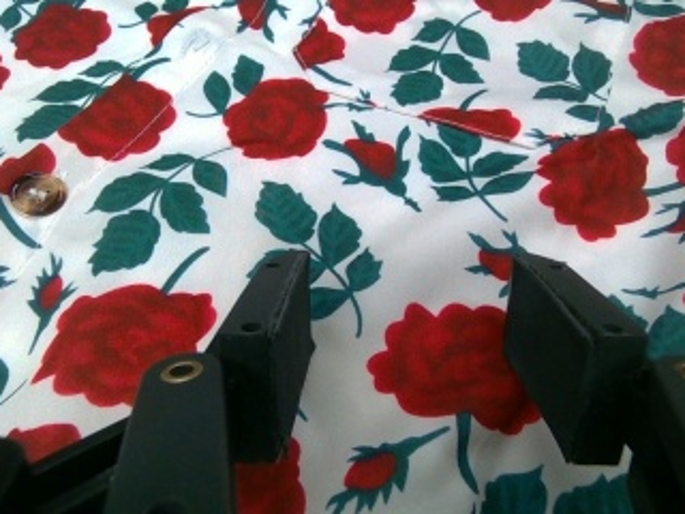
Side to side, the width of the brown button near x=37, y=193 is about 0.018 metres.
